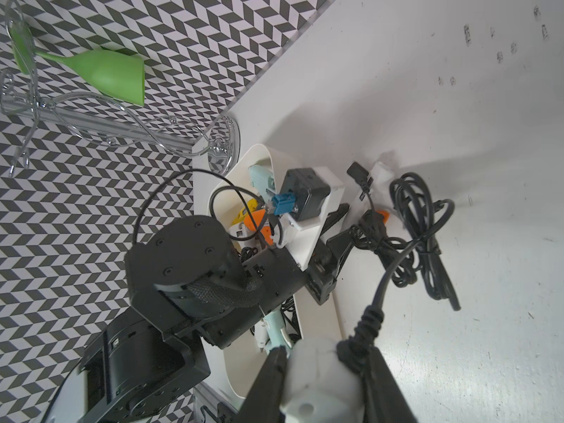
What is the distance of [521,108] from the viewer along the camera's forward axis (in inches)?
7.61

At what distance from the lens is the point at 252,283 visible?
0.195 metres

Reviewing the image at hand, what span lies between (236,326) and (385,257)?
0.155m

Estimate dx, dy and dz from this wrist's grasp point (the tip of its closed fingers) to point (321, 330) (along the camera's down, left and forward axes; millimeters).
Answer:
(89, -40, 206)

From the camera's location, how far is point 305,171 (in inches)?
8.14

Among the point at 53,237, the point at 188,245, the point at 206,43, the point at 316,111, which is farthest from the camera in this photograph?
the point at 53,237

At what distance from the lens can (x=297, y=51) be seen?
41.8 cm

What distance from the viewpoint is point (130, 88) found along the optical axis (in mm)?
490

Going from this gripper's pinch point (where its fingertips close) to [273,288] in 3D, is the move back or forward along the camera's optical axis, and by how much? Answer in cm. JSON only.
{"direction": "forward", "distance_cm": 12.5}

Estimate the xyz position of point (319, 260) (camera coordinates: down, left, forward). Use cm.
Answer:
(4.6, -3.9, 23.6)

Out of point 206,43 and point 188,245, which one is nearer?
point 188,245

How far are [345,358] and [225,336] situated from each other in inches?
5.83

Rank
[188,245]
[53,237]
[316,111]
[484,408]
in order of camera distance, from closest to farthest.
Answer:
[188,245]
[484,408]
[316,111]
[53,237]

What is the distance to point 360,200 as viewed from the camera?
306mm

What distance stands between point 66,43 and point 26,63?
72mm

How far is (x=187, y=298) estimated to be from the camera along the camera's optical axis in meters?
0.163

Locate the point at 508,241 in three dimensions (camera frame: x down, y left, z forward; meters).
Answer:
(0.025, -0.201, 0.195)

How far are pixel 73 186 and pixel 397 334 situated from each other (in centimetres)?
81.0

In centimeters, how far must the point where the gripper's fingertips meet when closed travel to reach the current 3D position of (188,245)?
11.3

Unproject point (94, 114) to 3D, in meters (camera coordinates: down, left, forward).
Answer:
(-0.241, 0.498, 0.678)

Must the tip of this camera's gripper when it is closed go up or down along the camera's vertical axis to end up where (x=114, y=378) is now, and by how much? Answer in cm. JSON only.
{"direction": "down", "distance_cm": 5.3}

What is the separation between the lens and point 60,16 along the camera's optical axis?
408 mm

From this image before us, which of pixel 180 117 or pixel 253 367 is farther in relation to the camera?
pixel 180 117

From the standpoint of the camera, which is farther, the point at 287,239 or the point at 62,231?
the point at 62,231

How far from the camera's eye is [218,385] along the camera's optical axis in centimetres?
58.8

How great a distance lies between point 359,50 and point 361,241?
0.247m

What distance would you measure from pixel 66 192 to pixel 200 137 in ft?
1.203
